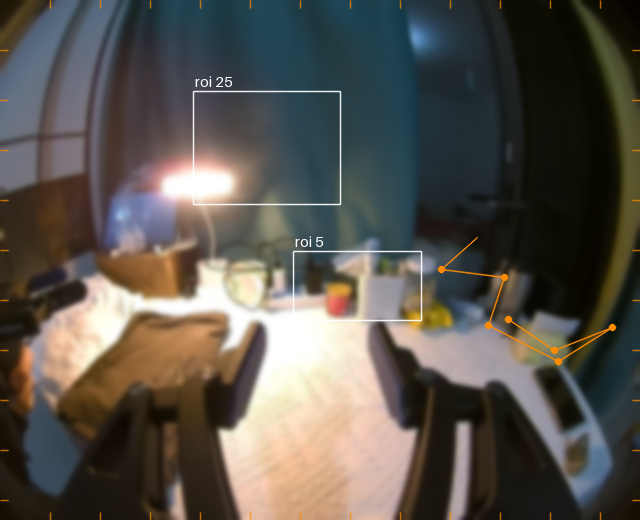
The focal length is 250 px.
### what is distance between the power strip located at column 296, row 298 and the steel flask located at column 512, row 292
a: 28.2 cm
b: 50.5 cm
b: 50.5 cm

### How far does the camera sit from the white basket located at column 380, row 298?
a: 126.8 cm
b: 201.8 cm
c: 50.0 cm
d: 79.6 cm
c: 50.0 cm

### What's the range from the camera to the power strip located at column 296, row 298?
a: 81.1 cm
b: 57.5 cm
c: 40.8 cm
b: 57.5 cm

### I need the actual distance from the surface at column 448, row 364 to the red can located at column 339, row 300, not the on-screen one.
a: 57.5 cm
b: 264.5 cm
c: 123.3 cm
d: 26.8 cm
d: 26.8 cm

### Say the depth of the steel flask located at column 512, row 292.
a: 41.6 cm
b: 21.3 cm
a: 41.6 cm

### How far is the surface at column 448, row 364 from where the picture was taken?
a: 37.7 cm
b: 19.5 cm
a: 37.7 cm

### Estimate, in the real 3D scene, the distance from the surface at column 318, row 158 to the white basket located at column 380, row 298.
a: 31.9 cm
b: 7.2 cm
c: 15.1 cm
a: 31.9 cm

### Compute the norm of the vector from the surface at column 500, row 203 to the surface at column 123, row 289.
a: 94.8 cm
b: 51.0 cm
a: 94.8 cm

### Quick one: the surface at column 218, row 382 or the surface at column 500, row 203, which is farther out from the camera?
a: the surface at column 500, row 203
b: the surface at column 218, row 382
a: the surface at column 500, row 203

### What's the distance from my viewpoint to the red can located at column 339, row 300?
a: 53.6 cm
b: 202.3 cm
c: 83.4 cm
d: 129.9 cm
a: 53.6 cm

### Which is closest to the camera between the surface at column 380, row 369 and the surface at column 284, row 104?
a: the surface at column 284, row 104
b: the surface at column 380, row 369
b: the surface at column 380, row 369

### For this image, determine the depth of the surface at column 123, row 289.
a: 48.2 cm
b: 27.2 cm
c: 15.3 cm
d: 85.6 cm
a: 48.2 cm

